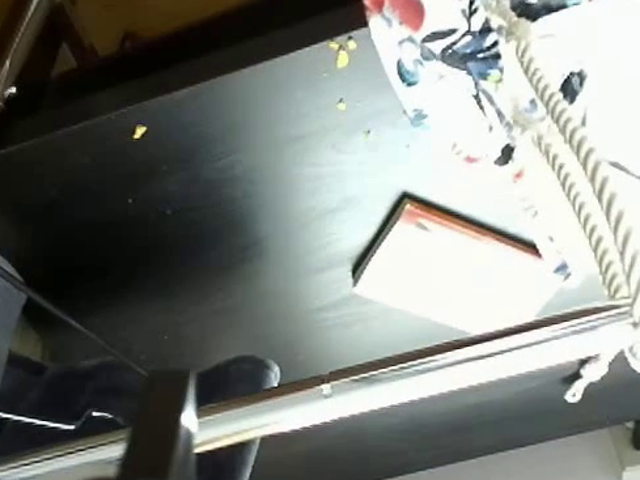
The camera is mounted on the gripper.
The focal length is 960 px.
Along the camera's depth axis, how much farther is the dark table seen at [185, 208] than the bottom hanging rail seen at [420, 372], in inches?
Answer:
Around 18.0 inches.
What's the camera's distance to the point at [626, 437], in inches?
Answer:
Around 53.4 inches.
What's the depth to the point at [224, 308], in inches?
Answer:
Around 38.5 inches.
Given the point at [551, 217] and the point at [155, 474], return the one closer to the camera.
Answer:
The point at [155, 474].
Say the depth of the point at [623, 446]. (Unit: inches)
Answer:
Around 53.1 inches.
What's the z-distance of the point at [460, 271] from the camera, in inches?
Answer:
Around 36.6 inches.
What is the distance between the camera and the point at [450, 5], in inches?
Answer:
Around 28.9 inches.
